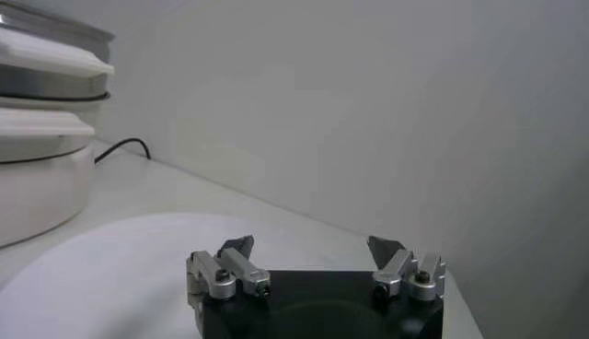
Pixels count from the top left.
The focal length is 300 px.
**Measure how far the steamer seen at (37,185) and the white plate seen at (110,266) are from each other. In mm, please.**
101 mm

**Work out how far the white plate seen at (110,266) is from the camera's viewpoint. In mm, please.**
264 mm

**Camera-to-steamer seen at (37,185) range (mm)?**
271 mm

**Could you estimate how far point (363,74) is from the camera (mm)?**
468 mm

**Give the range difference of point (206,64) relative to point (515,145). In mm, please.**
98 mm

